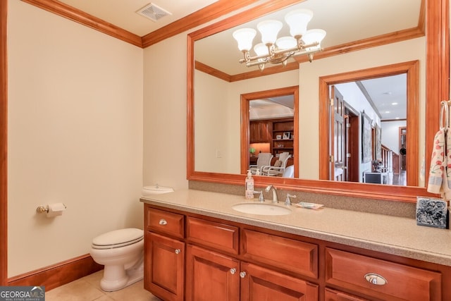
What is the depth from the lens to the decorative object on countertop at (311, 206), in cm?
160.8
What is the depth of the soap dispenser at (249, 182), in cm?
192.3
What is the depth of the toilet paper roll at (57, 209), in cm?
210.5
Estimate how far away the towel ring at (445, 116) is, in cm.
121.7
